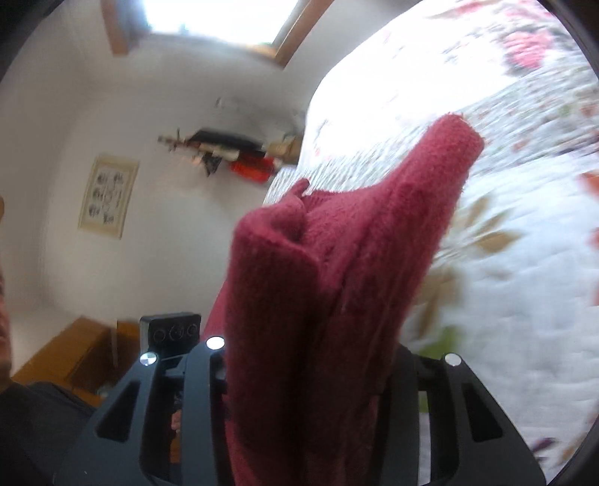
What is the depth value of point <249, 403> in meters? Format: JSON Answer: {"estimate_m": 0.06}
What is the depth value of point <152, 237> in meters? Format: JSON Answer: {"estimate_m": 2.30}
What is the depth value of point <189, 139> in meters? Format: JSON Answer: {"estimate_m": 2.07}
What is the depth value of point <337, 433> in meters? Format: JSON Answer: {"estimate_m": 0.07}
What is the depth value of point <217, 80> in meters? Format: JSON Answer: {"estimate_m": 2.06}
